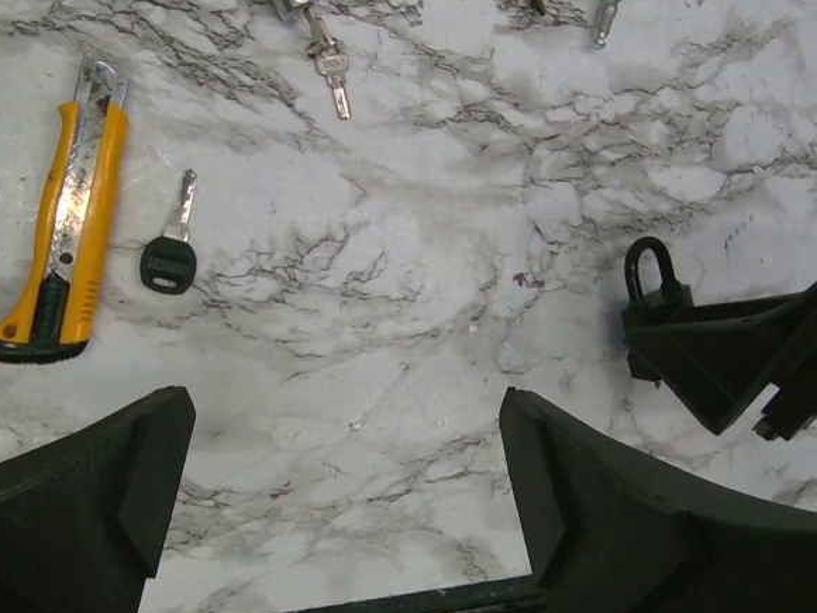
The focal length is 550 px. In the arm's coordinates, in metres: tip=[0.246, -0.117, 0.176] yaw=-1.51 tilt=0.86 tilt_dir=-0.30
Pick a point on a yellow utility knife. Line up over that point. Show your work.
Yellow utility knife: at (64, 220)
Where the gripper would land: (245, 342)
Gap right in the image ≈ -0.083 m
Gap up in the image ≈ 0.061 m
Image right, in the arm's axes = (cos(yaw), sin(yaw)) = (cos(-1.51), sin(-1.51)) = (0.061, -0.998)
Image up, in the arm's axes = (-sin(yaw), cos(yaw)) = (0.998, 0.061)
Move = gap right × image right + gap up × image up = -0.083 × (0.061, -0.998) + 0.061 × (0.998, 0.061) = (0.056, 0.087) m
New position = tip + move = (0.246, -0.117) + (0.056, 0.087) = (0.302, -0.030) m
Length of the move = √(0.056² + 0.087²) = 0.103 m
Already lined up (within 0.02 m)? 0.103 ≥ 0.02, so no
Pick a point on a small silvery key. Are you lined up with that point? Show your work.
Small silvery key: at (333, 86)
Where the gripper would land: (245, 342)
Gap right in the image ≈ 0.049 m
Gap up in the image ≈ 0.139 m
Image right, in the arm's axes = (cos(yaw), sin(yaw)) = (cos(-1.51), sin(-1.51)) = (0.061, -0.998)
Image up, in the arm's axes = (-sin(yaw), cos(yaw)) = (0.998, 0.061)
Move = gap right × image right + gap up × image up = 0.049 × (0.061, -0.998) + 0.139 × (0.998, 0.061) = (0.142, -0.040) m
New position = tip + move = (0.246, -0.117) + (0.142, -0.040) = (0.388, -0.157) m
Length of the move = √(0.142² + (-0.040)²) = 0.148 m
Lined up (within 0.02 m)? 0.148 ≥ 0.02, so no
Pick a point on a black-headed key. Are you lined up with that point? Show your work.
Black-headed key: at (171, 252)
Where the gripper would land: (245, 342)
Gap right in the image ≈ -0.037 m
Gap up in the image ≈ 0.047 m
Image right, in the arm's axes = (cos(yaw), sin(yaw)) = (cos(-1.51), sin(-1.51)) = (0.061, -0.998)
Image up, in the arm's axes = (-sin(yaw), cos(yaw)) = (0.998, 0.061)
Move = gap right × image right + gap up × image up = -0.037 × (0.061, -0.998) + 0.047 × (0.998, 0.061) = (0.045, 0.040) m
New position = tip + move = (0.246, -0.117) + (0.045, 0.040) = (0.291, -0.077) m
Length of the move = √(0.045² + 0.040²) = 0.060 m
Lined up (within 0.02 m)? 0.060 ≥ 0.02, so no
